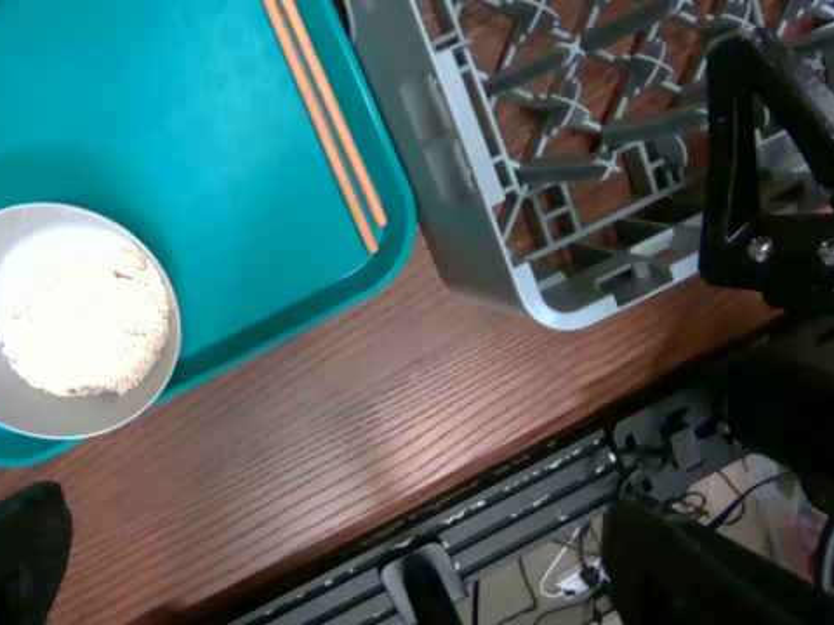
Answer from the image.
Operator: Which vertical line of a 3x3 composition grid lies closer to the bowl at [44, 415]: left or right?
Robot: left
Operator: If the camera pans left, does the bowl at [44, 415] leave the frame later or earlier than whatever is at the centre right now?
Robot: later
